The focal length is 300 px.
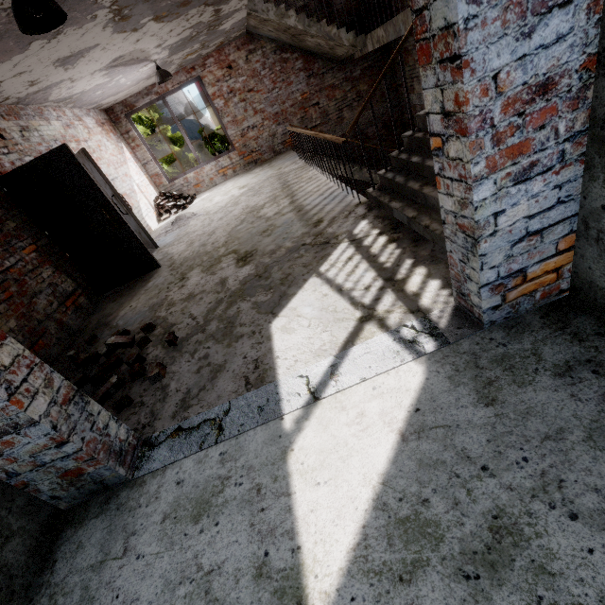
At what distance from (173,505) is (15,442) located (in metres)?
0.91

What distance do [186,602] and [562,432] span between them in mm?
1768

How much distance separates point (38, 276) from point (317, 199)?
4.29 m

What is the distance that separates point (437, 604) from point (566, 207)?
174 centimetres

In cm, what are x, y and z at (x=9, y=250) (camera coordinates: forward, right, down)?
(413, -399, -72)

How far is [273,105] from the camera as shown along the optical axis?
968 cm

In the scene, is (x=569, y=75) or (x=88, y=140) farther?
(x=88, y=140)

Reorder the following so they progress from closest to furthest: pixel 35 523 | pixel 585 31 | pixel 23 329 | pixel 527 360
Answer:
pixel 585 31
pixel 527 360
pixel 35 523
pixel 23 329

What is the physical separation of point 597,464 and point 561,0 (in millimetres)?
1658

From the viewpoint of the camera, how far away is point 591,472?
3.72 feet

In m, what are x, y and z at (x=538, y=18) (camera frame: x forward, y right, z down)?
(1.04, 0.81, -0.98)

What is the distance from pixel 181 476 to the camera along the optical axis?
1.83 metres

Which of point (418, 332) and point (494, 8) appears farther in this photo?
point (418, 332)

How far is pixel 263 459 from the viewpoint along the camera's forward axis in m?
1.71

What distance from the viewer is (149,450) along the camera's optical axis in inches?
82.3

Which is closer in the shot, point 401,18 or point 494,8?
point 494,8

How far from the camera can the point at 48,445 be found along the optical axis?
1.68 metres

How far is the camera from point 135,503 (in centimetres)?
182

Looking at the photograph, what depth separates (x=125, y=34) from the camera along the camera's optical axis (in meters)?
4.90

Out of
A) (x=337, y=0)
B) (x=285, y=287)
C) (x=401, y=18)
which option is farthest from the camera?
(x=337, y=0)

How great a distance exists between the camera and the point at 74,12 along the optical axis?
12.0 feet

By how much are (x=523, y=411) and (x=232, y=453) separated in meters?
1.55

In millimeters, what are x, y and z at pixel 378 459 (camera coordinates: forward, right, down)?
(1465, 368, 762)
